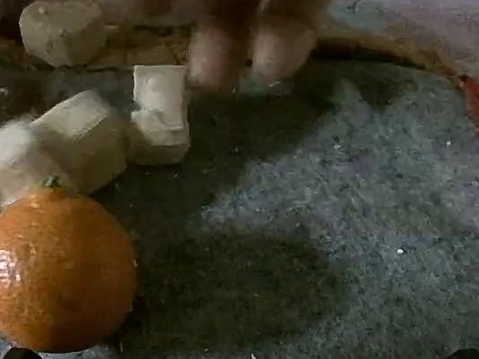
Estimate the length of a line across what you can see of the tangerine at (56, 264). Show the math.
True span: about 3.3 cm
Edges: (56, 186), (56, 352)
Apparent span = 352 - 186 = 166 px
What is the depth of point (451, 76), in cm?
15.7
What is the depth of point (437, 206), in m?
0.14
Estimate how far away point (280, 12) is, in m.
0.14
